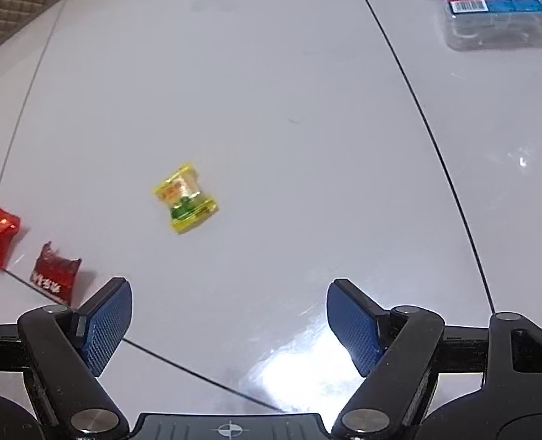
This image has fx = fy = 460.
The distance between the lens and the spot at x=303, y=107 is 13.0 in.
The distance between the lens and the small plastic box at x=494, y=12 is 11.3 in.
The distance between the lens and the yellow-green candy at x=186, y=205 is 11.8 in.
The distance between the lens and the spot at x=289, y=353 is 9.7 in.
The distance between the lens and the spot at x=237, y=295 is 10.7 in.
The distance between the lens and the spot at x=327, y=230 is 10.9 in.
